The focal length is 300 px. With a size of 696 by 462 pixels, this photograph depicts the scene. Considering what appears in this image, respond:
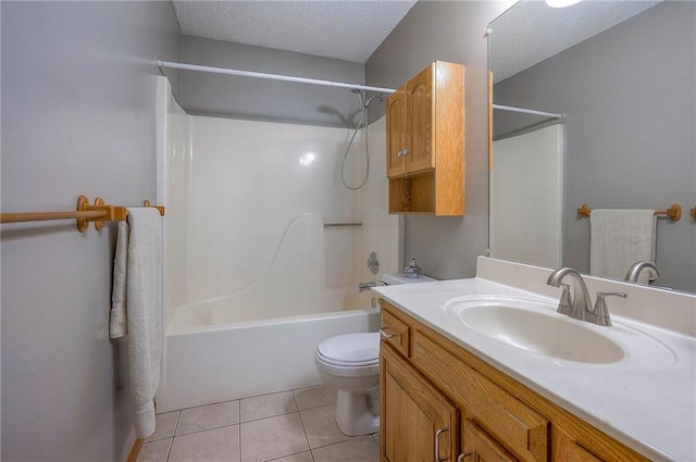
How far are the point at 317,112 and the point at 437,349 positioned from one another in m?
2.43

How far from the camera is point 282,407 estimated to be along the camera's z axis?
173 centimetres

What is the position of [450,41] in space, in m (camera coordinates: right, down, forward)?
(0.55, -1.02, 1.62)

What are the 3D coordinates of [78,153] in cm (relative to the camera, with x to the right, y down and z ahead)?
(-77, -22, 86)

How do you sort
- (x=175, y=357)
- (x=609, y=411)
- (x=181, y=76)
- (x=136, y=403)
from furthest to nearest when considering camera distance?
(x=181, y=76) → (x=175, y=357) → (x=136, y=403) → (x=609, y=411)

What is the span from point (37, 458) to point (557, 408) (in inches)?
43.2

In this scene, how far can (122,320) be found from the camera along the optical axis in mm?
1041

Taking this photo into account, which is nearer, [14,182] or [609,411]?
[609,411]

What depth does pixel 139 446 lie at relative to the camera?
1418 mm

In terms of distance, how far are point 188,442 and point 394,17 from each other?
9.44 feet

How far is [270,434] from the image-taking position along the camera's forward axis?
153cm

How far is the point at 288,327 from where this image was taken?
1.87m

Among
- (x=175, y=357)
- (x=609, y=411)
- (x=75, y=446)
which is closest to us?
(x=609, y=411)

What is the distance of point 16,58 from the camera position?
2.04ft

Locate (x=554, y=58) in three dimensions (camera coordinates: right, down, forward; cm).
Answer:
(75, -63, 109)

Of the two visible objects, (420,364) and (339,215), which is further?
(339,215)

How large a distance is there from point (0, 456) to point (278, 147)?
2356mm

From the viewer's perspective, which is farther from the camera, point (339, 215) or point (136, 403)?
point (339, 215)

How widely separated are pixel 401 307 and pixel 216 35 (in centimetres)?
261

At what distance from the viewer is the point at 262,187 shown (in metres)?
2.59

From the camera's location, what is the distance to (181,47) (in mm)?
2396

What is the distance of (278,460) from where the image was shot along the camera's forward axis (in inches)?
53.5

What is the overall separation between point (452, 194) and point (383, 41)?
5.48 ft
